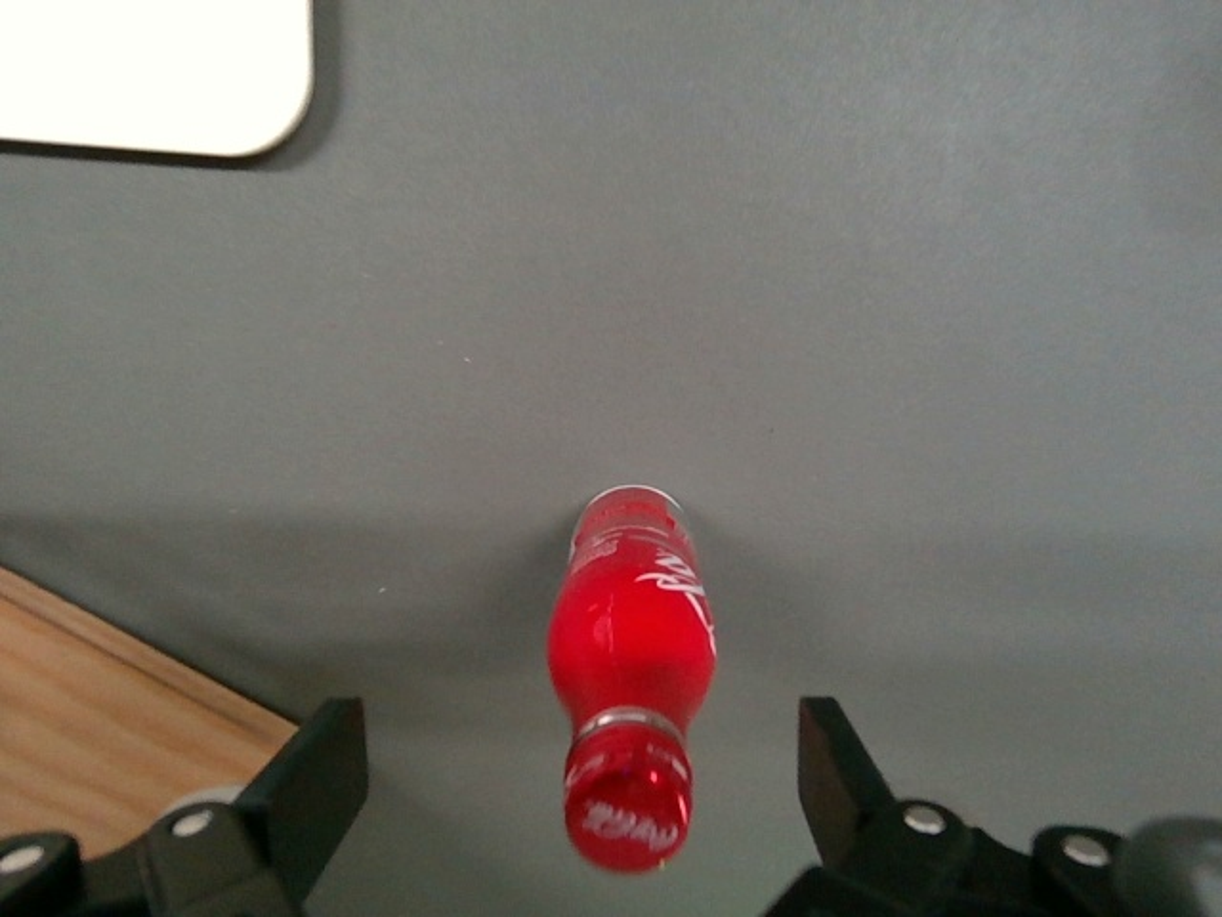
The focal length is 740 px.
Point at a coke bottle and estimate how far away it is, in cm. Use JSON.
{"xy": [631, 673], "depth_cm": 17.0}
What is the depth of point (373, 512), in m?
0.324
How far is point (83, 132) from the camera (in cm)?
29.1
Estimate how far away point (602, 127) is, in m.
0.294
